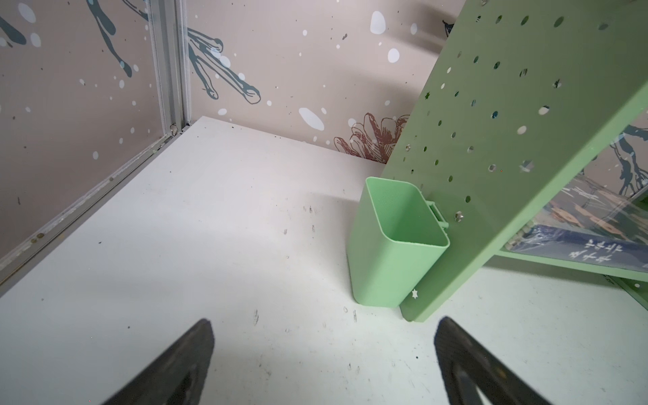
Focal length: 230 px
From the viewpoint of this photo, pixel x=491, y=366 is 68 millimetres away.
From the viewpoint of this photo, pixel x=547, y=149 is 143 millimetres away.
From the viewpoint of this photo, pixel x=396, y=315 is 249 millimetres away.
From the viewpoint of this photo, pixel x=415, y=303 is 234 millimetres away.
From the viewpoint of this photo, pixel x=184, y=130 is 451 millimetres away.
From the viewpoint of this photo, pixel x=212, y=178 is 337 millimetres away.
